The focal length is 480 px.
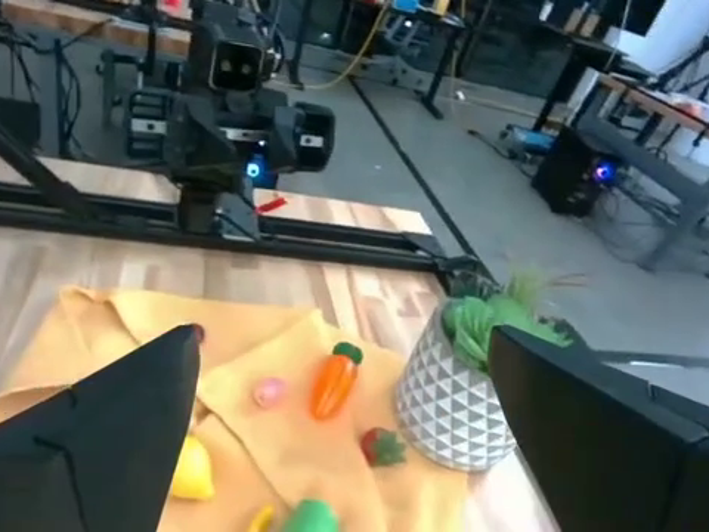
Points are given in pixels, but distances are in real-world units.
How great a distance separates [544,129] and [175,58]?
4.087 metres

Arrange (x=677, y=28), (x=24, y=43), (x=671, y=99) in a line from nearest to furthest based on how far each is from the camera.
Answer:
1. (x=24, y=43)
2. (x=671, y=99)
3. (x=677, y=28)

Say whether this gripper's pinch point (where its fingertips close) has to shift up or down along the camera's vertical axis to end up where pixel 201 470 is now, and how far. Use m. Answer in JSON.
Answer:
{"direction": "down", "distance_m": 0.141}

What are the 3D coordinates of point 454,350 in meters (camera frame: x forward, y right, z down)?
(0.425, 0.085, 0.073)

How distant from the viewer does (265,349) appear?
1.661 ft

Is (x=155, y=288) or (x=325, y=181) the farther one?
(x=325, y=181)

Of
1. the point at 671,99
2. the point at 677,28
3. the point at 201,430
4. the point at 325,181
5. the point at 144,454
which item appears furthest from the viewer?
the point at 677,28

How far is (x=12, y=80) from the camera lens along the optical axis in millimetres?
1456

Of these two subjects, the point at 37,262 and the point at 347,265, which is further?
the point at 347,265

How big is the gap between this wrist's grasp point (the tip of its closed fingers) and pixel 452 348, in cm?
33.2

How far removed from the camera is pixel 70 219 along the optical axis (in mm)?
583

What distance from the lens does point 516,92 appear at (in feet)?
16.124

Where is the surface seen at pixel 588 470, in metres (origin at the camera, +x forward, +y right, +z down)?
(0.080, 0.037, 0.033)

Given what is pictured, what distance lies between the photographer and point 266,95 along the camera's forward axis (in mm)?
415

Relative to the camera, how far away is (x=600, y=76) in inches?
144.74

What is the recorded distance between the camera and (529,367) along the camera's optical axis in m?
0.095

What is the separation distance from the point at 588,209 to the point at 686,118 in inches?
31.85

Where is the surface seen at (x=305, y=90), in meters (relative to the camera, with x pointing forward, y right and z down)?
(4.167, -0.438, -1.525)

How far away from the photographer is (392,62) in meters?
4.714

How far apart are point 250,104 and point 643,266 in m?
3.562

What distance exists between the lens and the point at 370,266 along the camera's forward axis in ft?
2.403

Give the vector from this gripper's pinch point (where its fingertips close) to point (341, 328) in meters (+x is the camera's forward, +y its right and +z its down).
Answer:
(0.491, -0.018, 0.059)

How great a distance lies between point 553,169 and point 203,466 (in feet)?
12.373

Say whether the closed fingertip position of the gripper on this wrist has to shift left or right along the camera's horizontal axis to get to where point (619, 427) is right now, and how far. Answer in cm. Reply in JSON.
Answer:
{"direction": "right", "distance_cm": 3.8}

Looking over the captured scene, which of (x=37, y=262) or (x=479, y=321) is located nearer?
(x=479, y=321)

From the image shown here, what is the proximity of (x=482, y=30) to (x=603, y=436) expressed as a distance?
5.179m
